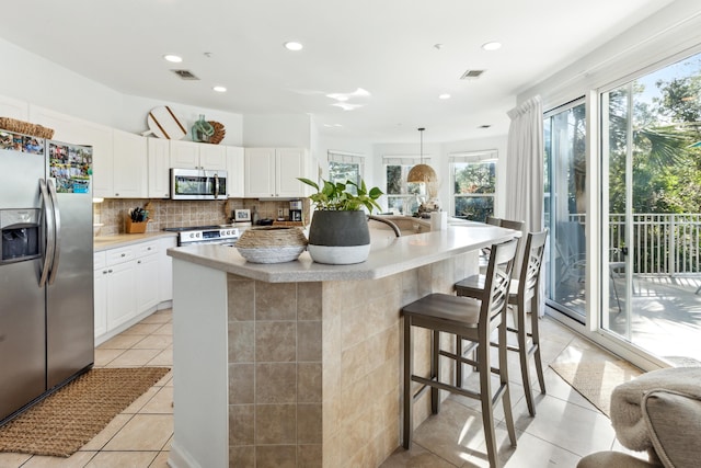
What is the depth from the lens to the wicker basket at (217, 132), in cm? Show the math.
Edges: (217, 121), (217, 144)
Actual size parallel to the image plane: about 31.9 cm
Size in the image = 144 - 121 = 23 px
Focal length: about 390 px
Depth = focal length * actual size / size in the image = 390 * 31.9 / 23 = 540.9 cm
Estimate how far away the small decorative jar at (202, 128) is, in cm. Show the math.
Edges: (202, 114), (202, 142)
Actual size parallel to the image plane: about 38.0 cm
Size in the image = 142 - 114 = 28 px
Depth = focal length * actual size / size in the image = 390 * 38.0 / 28 = 529.3 cm
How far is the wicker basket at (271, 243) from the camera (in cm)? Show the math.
Edges: (234, 245), (307, 245)
Actual size parallel to the image plane: about 27.6 cm
Size in the image = 307 - 234 = 73 px
Depth = focal length * actual size / size in the image = 390 * 27.6 / 73 = 147.5 cm
